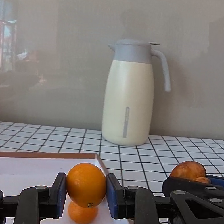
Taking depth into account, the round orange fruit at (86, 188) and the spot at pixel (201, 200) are 0.07 m apart.
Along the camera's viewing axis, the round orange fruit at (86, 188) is 0.13 m out.
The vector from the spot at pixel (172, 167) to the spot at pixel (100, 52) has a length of 0.39 m.
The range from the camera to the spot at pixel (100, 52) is 0.64 m.
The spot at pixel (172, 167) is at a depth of 0.45 m.
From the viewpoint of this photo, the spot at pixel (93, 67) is 0.64 m away.
